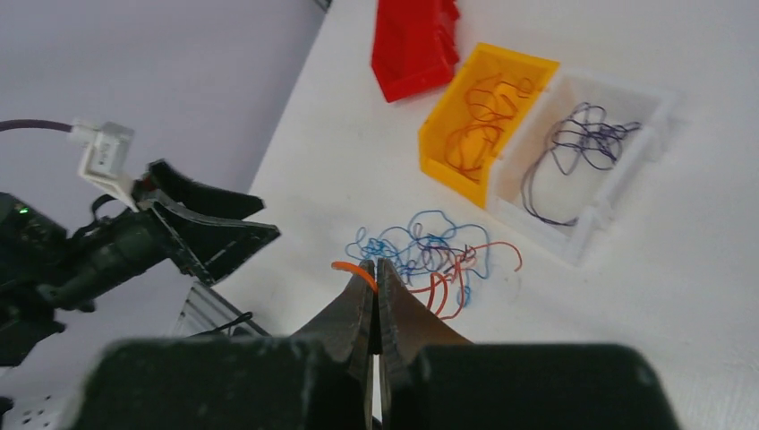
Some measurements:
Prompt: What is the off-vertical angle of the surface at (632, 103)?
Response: 5 degrees

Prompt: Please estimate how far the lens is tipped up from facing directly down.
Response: 40 degrees

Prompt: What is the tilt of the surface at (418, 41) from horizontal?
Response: 1 degree

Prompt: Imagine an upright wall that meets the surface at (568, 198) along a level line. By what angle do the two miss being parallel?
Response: 87 degrees

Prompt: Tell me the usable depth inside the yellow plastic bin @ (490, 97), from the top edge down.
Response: 3.0 inches

